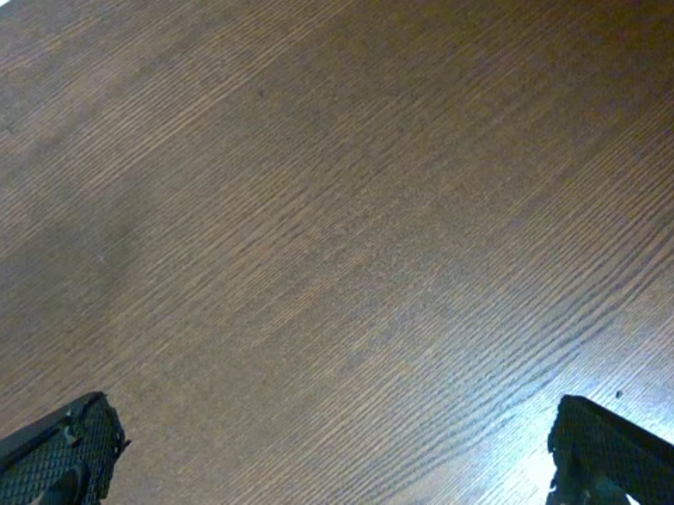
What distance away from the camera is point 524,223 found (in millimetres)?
292

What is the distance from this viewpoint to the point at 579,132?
0.303m

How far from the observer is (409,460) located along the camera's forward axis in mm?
270

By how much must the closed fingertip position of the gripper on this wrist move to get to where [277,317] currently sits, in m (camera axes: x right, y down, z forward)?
(-0.036, 0.006, 0.188)

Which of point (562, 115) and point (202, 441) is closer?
point (202, 441)

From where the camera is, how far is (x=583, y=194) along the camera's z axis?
0.970ft

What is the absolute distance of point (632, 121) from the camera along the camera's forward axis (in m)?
0.304

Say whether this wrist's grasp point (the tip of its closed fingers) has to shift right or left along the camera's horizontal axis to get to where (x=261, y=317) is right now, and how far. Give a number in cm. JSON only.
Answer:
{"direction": "left", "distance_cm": 4.5}

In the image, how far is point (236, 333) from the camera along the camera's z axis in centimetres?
28.1

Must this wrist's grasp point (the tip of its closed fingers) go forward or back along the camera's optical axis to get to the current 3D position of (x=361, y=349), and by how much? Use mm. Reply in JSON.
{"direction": "forward", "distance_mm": 185}

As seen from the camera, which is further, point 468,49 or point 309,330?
point 468,49

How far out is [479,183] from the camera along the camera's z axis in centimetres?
29.7

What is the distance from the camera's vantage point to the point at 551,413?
0.898 ft

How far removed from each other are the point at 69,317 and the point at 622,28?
0.417 metres

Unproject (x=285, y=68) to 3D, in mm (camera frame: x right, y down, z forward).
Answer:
(-35, -126, 310)

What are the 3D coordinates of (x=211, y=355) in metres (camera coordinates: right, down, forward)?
(-0.077, 0.063, 0.279)

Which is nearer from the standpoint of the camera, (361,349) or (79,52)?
(361,349)

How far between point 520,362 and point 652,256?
110 millimetres

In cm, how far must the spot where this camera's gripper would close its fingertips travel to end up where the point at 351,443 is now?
19.4

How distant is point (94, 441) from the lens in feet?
0.282

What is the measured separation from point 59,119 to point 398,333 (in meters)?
0.266

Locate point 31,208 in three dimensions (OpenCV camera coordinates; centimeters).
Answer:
(-20.0, -2.9, 29.3)

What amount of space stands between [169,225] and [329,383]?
14.3 centimetres

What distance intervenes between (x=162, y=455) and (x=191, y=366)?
0.054 meters

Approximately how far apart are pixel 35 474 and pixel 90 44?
327mm
